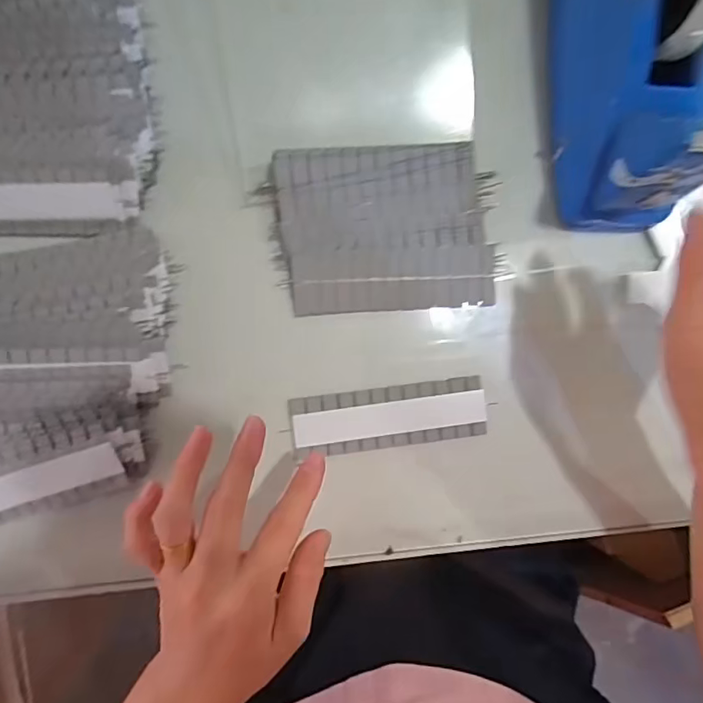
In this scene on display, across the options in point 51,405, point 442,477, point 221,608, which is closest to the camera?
point 221,608

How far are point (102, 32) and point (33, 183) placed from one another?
0.323 ft

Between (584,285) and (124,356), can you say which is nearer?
(124,356)

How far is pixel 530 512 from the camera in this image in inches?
13.31

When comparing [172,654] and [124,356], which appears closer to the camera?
[172,654]

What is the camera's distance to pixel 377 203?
0.329 meters

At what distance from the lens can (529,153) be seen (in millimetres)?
352

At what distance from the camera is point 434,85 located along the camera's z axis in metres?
0.343

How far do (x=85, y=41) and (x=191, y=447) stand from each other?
9.78 inches

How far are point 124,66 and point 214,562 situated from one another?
11.29 inches

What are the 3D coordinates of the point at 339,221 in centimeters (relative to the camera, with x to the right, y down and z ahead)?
(-0.8, -8.3, 32.8)

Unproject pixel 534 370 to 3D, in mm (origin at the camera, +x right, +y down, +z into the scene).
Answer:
(123, 13, 349)

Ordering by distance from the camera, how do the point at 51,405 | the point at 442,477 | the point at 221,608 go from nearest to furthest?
1. the point at 221,608
2. the point at 51,405
3. the point at 442,477

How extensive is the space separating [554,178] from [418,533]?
25.1 cm

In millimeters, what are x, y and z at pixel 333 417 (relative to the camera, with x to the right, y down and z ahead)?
(-12, 42, 334)

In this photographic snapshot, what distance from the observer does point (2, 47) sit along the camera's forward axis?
0.300 metres

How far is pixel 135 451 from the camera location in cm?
31.3

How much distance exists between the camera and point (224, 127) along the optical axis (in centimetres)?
33.4

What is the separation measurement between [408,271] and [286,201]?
8.9 centimetres

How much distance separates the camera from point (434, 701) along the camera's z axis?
14.23 inches

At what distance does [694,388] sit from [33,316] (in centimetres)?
35.2

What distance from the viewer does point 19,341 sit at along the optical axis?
301 millimetres
